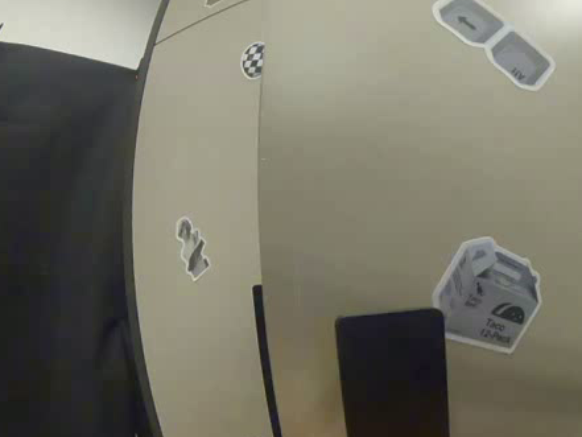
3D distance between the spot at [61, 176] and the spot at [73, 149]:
10.4 centimetres.
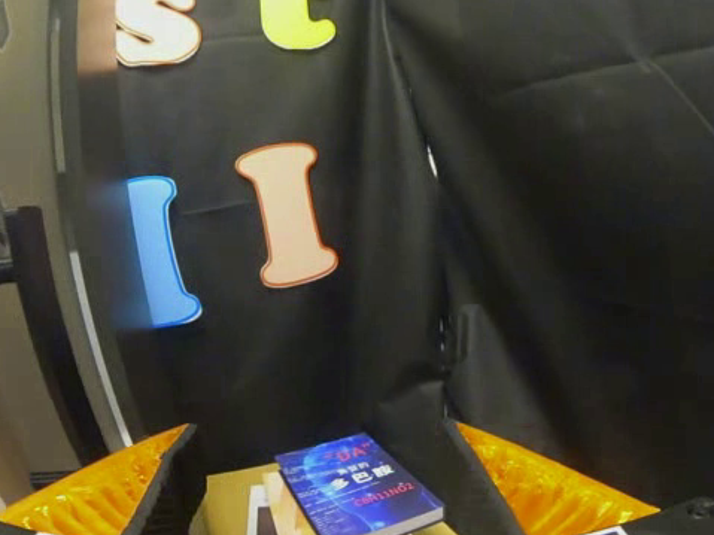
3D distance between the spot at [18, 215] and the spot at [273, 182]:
83.2 centimetres.
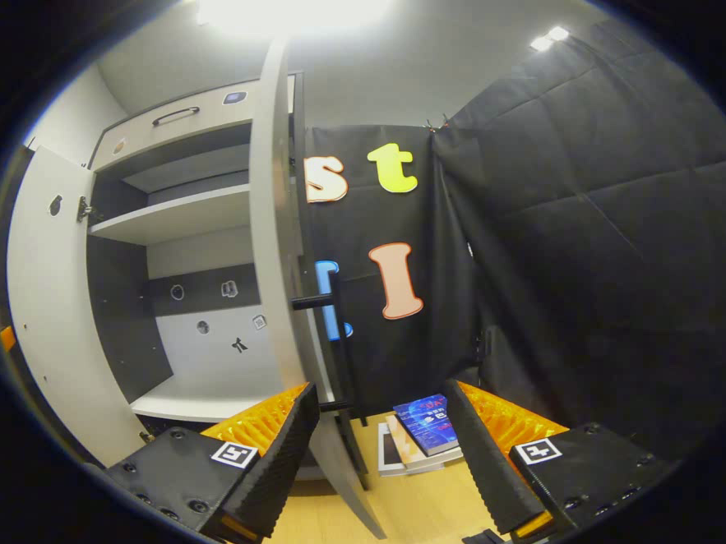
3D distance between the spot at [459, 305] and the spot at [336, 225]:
58.5 centimetres.
